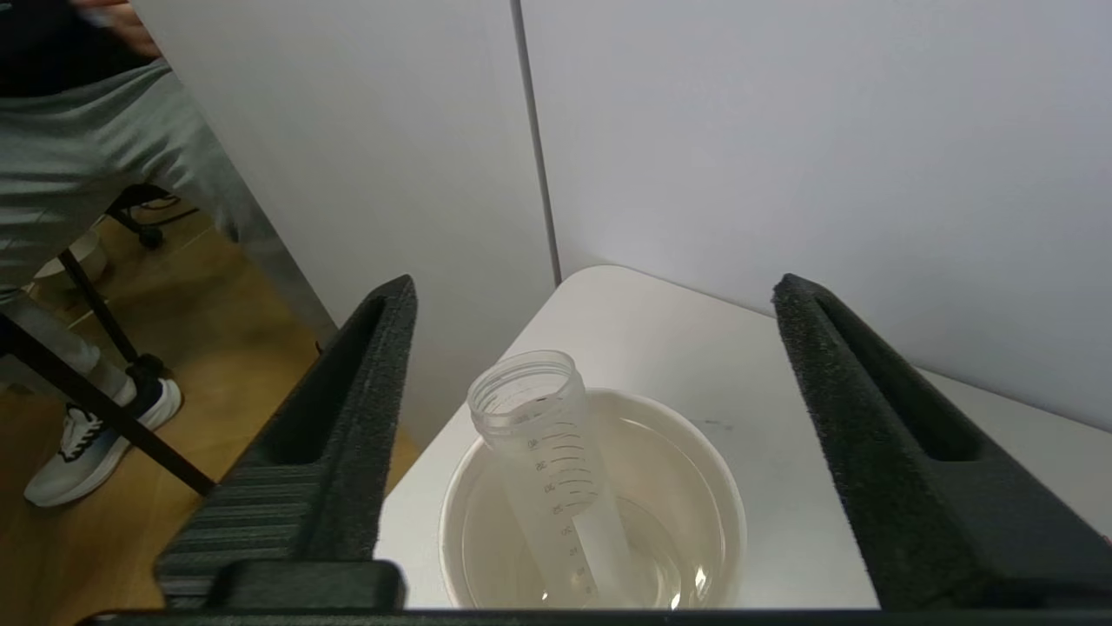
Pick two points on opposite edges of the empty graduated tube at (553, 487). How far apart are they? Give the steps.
True size ≈ 3.4 cm
Edge pixels: (509, 503), (604, 470)
Apparent size = sqrt((604 - 509)^2 + (503 - 470)^2) = 101 px
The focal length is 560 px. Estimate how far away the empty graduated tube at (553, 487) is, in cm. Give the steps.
Distance = focal length * true size / apparent size = 560 * 3.4 / 101 = 18.9 cm
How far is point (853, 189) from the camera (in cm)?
24.6
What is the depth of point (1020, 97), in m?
0.191
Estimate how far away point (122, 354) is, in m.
1.428
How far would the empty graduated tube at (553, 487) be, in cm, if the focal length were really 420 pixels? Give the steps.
Distance = focal length * true size / apparent size = 420 * 3.4 / 101 = 14.1 cm
